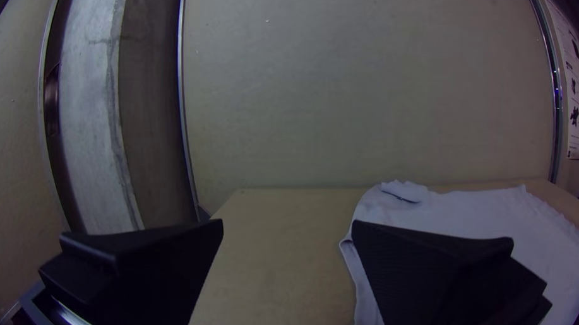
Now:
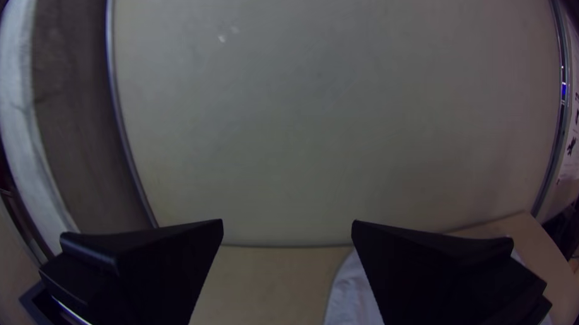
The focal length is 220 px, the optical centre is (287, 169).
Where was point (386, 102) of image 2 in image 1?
[384, 50]
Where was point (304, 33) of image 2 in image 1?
[322, 5]
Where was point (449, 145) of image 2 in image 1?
[445, 87]
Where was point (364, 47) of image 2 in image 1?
[364, 14]
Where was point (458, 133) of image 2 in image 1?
[451, 78]
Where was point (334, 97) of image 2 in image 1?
[345, 45]
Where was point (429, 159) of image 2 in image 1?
[430, 98]
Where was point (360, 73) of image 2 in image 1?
[362, 30]
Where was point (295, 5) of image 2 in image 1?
out of view
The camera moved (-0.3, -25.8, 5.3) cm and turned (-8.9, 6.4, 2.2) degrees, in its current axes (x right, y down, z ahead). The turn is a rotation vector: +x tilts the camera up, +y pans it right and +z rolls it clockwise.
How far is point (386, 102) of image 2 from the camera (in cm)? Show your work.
Match in image 1: (384, 50)
Lens distortion: too large to triangulate
Depth ≈ 38.2 cm
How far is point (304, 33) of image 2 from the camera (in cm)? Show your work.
Match in image 1: (322, 5)
Lens distortion: too large to triangulate
Depth ≈ 33.3 cm
